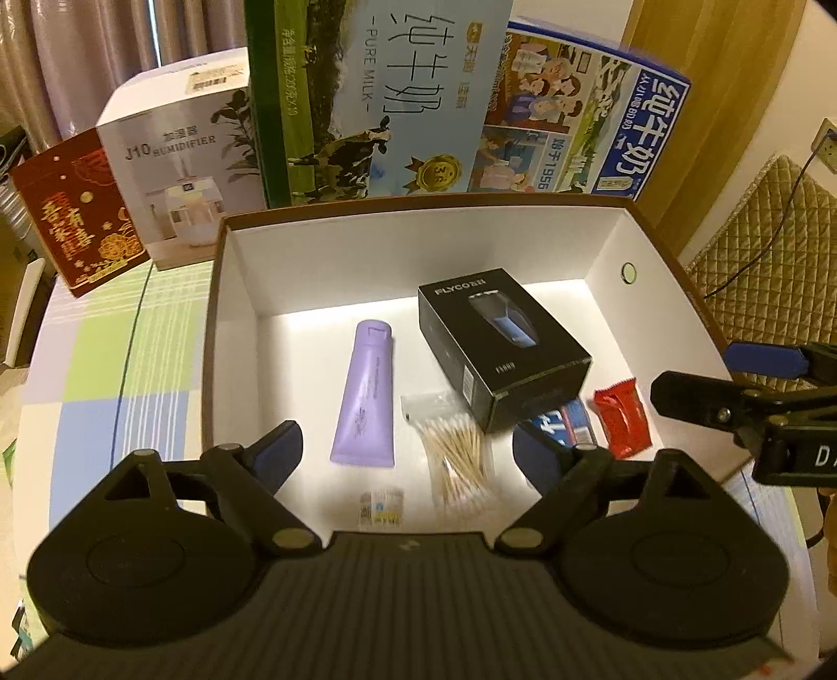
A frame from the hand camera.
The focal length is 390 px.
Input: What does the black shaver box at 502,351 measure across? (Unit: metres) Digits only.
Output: 0.091
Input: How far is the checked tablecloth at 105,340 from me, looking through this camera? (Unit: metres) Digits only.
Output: 0.297
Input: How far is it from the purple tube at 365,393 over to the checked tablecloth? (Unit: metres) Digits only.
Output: 0.268
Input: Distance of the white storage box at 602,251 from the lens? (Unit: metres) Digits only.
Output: 0.355
